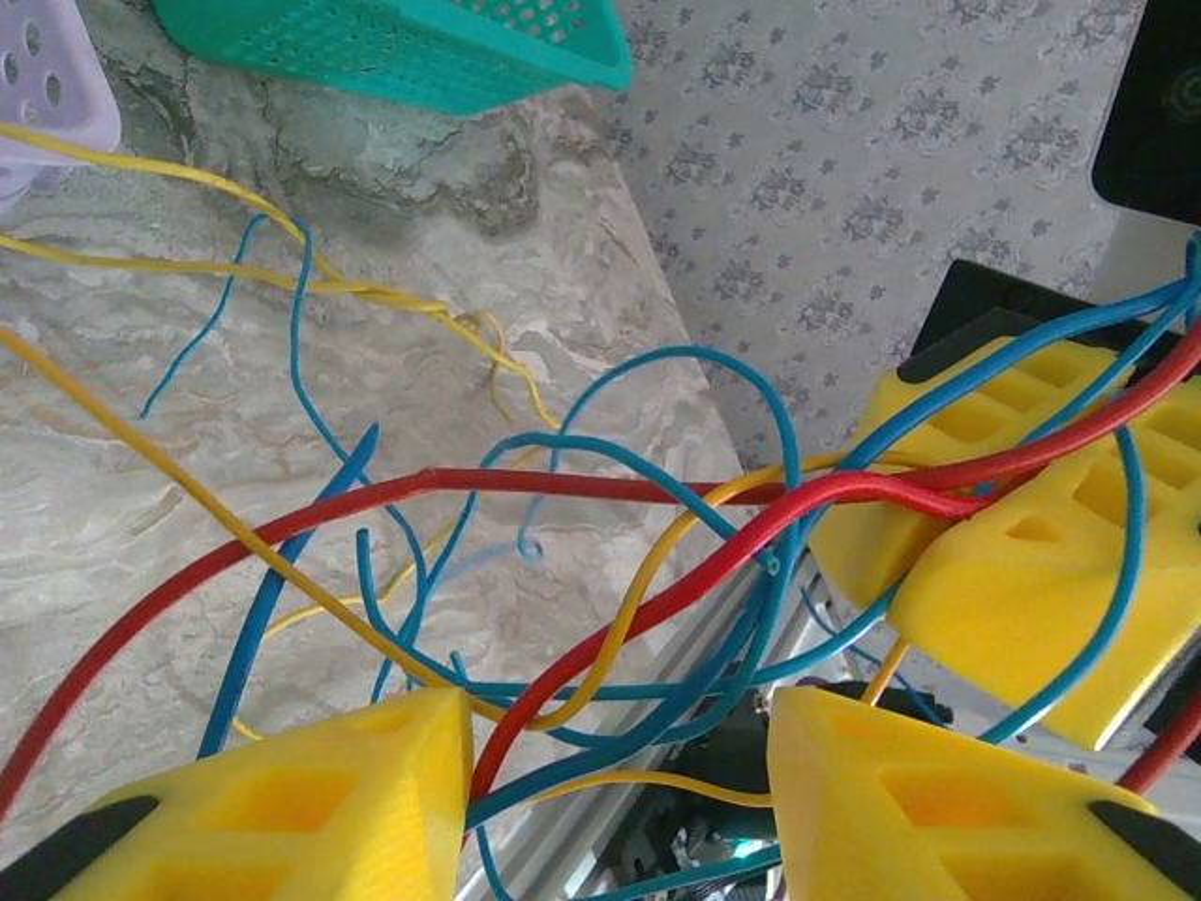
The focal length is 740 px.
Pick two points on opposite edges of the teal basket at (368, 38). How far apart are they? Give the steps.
True size ≈ 22.8 cm
Edges: (201, 57), (629, 57)
Apparent size = 629 − 201 = 428 px
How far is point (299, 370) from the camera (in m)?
0.320
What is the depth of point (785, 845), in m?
0.087
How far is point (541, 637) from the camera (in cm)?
39.4
